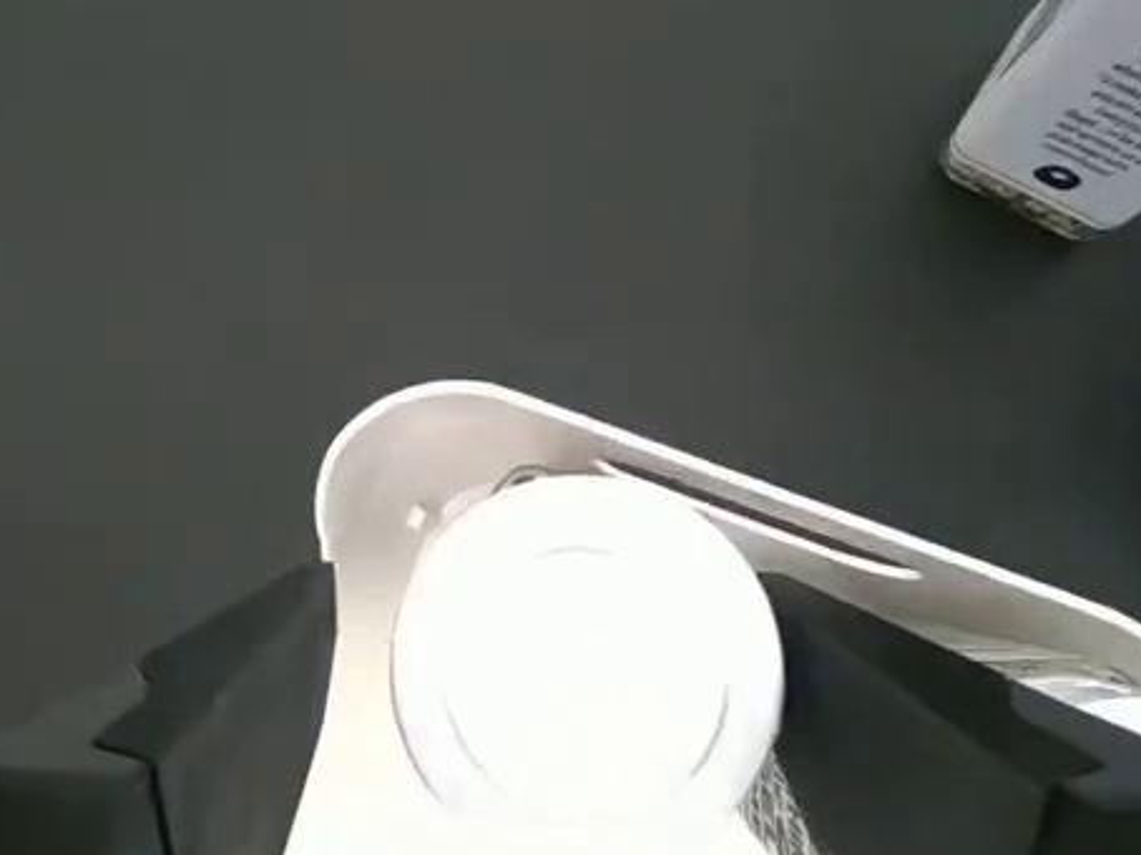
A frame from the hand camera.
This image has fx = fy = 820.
Query: With the gripper opened to 2 cm, will the white lid at x=586, y=647 fit between the fingers? (yes/no)
Result: No.
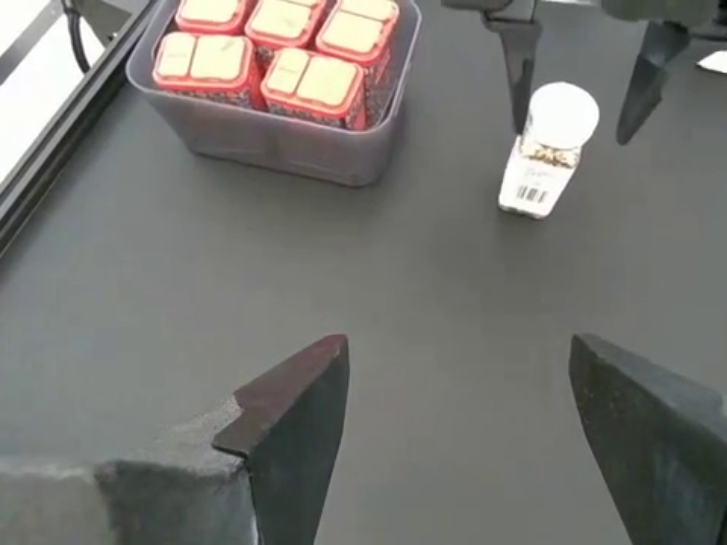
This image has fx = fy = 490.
Query: With the gripper opened to 2 cm, will the jar at x=544, y=149 fit between the fingers? (yes/no)
Result: No.
